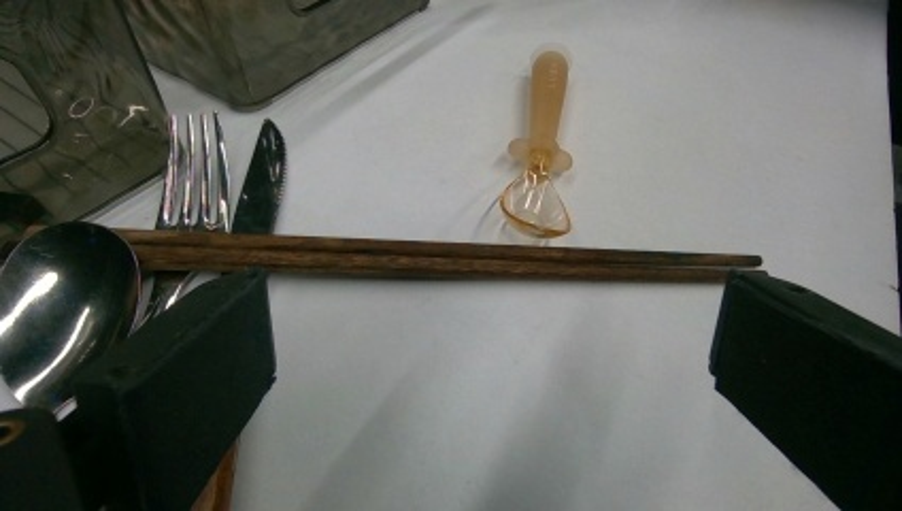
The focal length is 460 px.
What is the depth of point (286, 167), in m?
0.18
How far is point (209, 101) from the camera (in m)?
0.21
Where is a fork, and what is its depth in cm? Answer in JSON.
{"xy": [192, 169], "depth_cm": 17.6}
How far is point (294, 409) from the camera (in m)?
0.13
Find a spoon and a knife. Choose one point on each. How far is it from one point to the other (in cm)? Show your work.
Spoon: at (58, 297), depth ≈ 12.4 cm
Knife: at (260, 177), depth ≈ 17.8 cm
Gap across the image ≈ 5.3 cm
Depth gap = 17.8 - 12.4 = 5.4 cm
Straight-line distance = √(gap across the image² + depth gap²) = √(5.3² + 5.4²) = 7.6 cm
